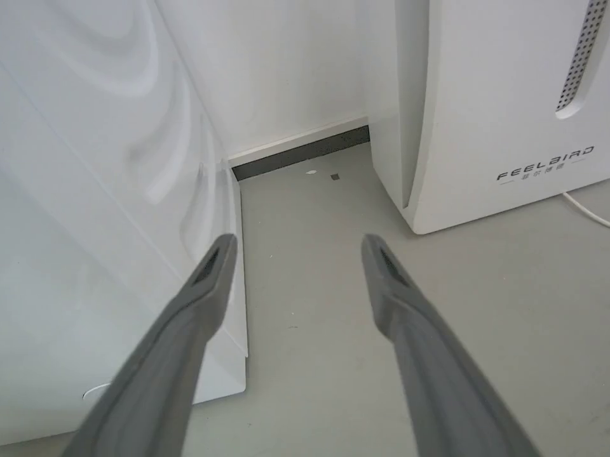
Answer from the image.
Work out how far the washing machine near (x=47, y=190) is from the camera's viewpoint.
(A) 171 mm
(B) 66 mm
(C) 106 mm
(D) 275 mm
A
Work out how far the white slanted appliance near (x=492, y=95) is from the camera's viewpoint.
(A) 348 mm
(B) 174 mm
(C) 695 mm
A
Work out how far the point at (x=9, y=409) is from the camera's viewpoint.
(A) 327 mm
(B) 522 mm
A
